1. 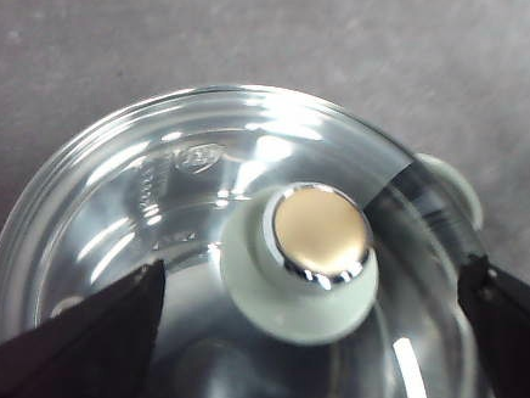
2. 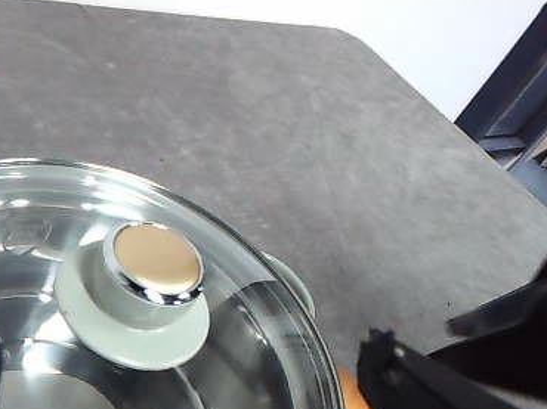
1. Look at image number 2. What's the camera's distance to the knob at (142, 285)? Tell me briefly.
26.1 cm from the camera.
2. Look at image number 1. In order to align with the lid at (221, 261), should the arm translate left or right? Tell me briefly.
Left for the lid at (221, 261).
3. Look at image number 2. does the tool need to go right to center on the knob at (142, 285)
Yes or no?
No.
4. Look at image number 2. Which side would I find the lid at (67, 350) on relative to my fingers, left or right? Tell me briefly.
For the lid at (67, 350), it's left.
